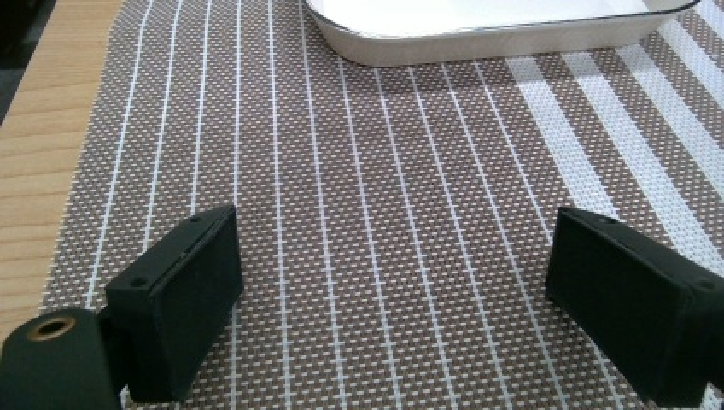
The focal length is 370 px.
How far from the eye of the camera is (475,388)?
88 millimetres

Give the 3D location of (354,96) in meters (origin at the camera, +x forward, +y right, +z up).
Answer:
(0.132, -0.003, 0.039)

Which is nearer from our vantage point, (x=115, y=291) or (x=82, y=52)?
(x=115, y=291)

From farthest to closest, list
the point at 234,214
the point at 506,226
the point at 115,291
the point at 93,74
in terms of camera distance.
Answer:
the point at 93,74 > the point at 506,226 > the point at 234,214 > the point at 115,291

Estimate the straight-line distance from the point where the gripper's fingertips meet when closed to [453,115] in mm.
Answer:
47

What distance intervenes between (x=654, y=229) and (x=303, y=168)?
0.107m

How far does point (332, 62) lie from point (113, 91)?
8.0 cm

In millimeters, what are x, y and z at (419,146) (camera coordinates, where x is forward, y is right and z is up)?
(122, 19, 19)

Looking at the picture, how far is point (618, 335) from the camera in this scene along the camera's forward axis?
0.069m

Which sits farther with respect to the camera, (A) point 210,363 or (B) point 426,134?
(B) point 426,134

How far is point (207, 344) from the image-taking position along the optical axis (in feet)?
0.242

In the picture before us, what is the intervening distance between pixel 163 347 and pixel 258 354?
0.113 feet

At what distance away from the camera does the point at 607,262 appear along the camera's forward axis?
71mm

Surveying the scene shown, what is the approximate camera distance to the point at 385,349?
0.092 metres

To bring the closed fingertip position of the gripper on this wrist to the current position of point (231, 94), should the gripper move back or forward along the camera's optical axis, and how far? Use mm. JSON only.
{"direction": "forward", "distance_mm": 19}

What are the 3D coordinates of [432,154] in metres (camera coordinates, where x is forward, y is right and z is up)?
(0.120, 0.023, 0.016)

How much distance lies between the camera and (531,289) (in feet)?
0.326

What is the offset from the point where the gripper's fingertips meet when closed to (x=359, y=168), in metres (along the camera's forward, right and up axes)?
(0.004, -0.010, 0.019)

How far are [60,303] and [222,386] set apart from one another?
5.1 centimetres

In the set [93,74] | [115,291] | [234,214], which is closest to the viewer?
[115,291]

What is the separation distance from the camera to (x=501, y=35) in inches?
4.98

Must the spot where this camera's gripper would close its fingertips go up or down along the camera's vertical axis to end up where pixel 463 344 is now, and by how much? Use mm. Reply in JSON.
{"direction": "down", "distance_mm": 27}

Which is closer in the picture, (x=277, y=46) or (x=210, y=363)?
(x=210, y=363)

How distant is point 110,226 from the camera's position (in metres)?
0.108

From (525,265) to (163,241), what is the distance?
9.0cm

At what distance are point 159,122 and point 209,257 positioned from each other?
75mm

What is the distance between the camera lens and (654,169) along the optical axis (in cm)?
11.8
